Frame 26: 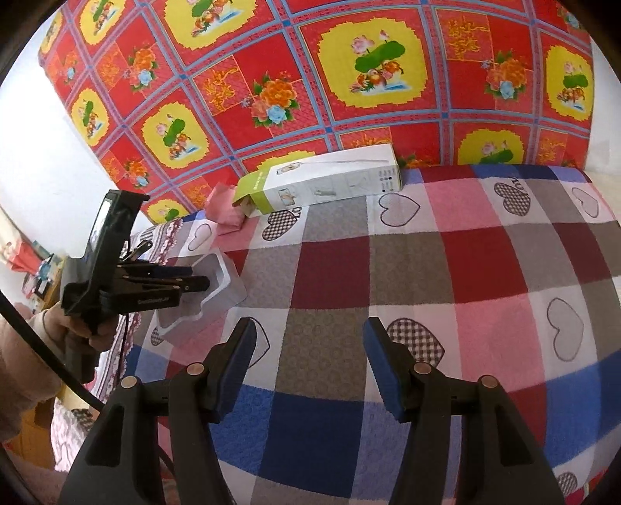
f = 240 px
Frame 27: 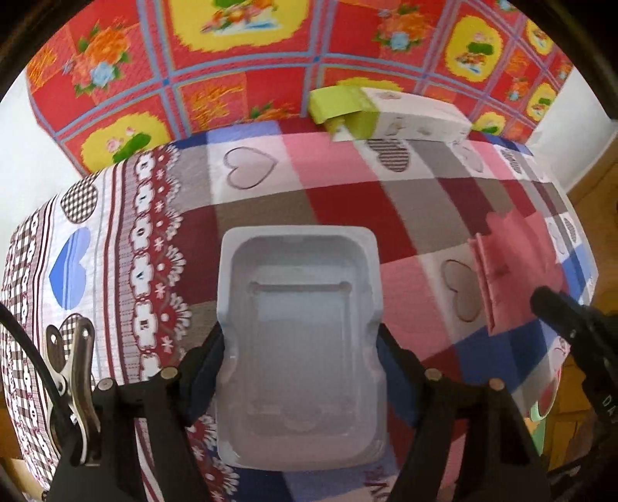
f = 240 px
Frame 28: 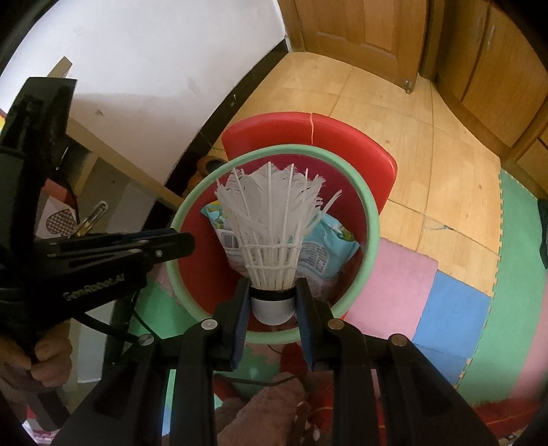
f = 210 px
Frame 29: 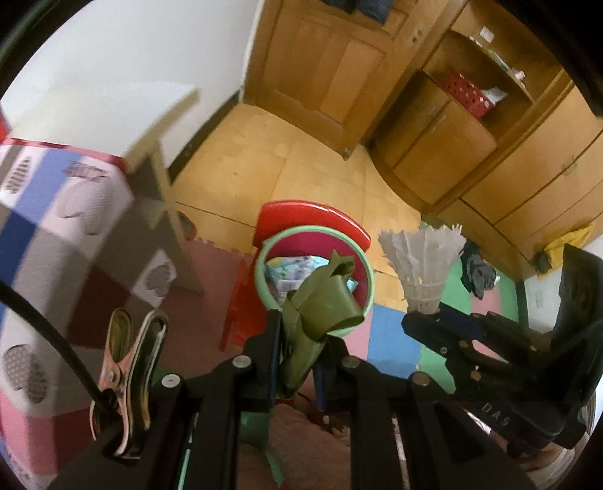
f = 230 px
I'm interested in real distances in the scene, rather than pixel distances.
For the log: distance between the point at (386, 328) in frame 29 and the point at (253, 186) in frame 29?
approx. 92.7 centimeters
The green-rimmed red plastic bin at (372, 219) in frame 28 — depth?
approx. 19.6 centimeters
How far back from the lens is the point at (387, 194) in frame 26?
approx. 27.4 centimeters
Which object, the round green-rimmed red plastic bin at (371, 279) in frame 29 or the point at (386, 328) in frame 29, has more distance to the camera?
the point at (386, 328) in frame 29
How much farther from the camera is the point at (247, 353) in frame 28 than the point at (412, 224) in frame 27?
45.7 centimeters
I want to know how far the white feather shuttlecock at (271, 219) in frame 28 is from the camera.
approx. 9.9 centimeters
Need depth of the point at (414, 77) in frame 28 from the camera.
approx. 67.1 centimeters
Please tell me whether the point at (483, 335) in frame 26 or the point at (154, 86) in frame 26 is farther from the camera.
the point at (154, 86) in frame 26
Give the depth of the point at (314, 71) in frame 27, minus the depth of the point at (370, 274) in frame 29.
-28.3 centimeters
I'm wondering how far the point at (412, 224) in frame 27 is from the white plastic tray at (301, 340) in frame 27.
approx. 14.0 centimeters
